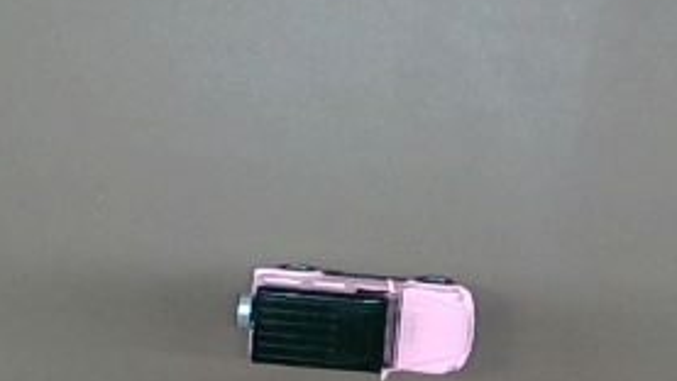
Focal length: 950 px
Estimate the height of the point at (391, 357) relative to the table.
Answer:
It's 1.6 inches up.
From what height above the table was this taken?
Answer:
It's 21.5 inches up.
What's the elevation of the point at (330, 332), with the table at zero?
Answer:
Its height is 1.9 inches.
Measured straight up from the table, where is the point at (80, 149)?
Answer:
It's 0.0 inches up.
